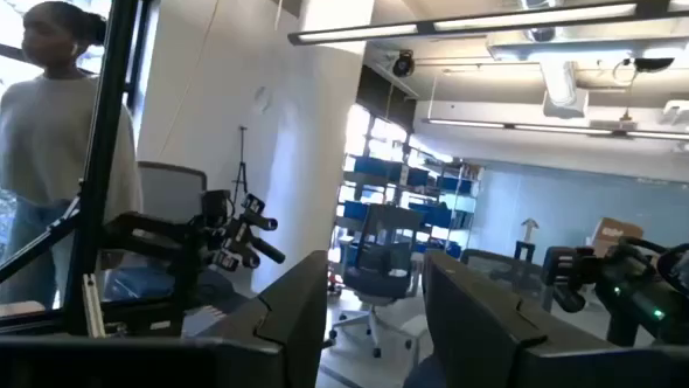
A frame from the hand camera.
How far is pixel (684, 119) from pixel (537, 319)?
(A) 2176 cm
(B) 1094 cm
(C) 277 cm
(D) 550 cm
-> (D) 550 cm
Which sits further from the lens, pixel (684, 119) or pixel (123, 89)?
(A) pixel (684, 119)
(B) pixel (123, 89)
-> (A) pixel (684, 119)
Pixel (359, 150) or pixel (565, 61), which one's closer?
(A) pixel (565, 61)
(B) pixel (359, 150)
-> (A) pixel (565, 61)
Judging from the image, how far is pixel (256, 29) from pixel (299, 364)?
(A) 416 cm
(B) 765 cm
-> (A) 416 cm
Distance from camera: which is greater, pixel (299, 364) or pixel (256, 29)?
(A) pixel (299, 364)
(B) pixel (256, 29)
-> (B) pixel (256, 29)
